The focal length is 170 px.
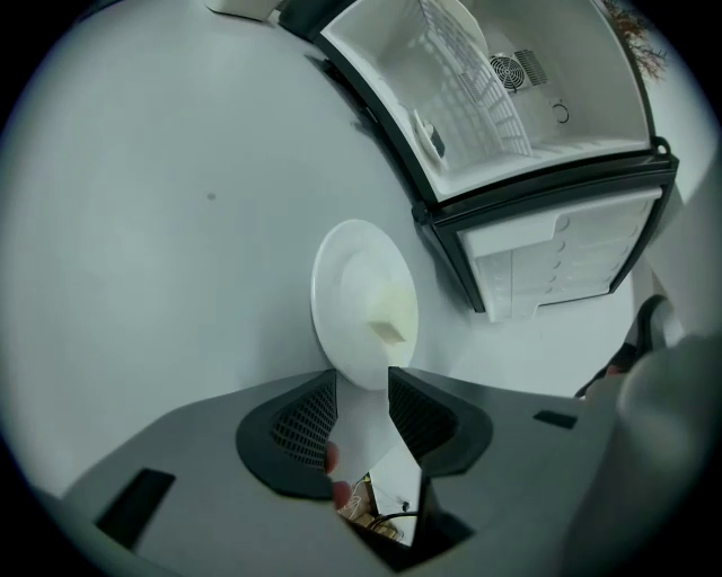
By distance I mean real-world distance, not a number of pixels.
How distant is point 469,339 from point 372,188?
503mm

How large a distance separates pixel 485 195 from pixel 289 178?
10.12 inches

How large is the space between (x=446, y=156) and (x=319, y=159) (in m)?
0.374

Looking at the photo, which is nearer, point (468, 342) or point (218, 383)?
point (218, 383)

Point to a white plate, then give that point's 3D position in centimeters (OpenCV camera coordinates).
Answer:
(359, 296), at (-0.4, 0.8, 14.4)

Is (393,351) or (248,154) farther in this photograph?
(393,351)

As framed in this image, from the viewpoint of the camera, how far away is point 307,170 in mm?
132

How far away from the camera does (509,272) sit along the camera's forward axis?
24.8cm

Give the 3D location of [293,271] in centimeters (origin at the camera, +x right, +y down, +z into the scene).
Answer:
(-4.6, -1.1, 10.9)

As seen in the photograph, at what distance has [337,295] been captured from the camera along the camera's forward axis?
0.127 m

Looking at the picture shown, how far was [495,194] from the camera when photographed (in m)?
0.189

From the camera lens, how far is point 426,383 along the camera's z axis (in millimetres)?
69

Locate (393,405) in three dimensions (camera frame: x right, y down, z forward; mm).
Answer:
(18, 73, 92)

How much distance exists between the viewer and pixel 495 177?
7.60 inches

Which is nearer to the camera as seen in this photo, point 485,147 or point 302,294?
point 302,294

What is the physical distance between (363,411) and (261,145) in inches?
9.38

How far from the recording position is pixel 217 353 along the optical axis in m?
0.068

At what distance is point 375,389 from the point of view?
0.135 metres
